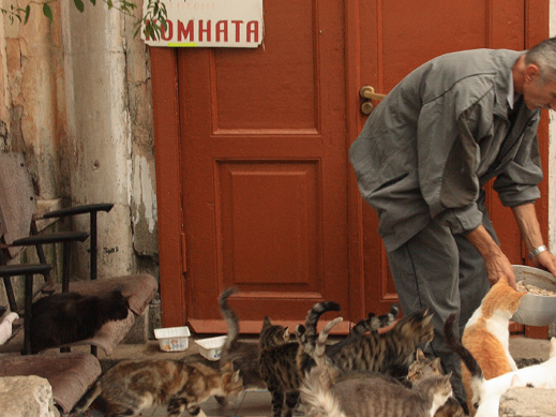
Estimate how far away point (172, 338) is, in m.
6.184
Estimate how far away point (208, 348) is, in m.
6.090
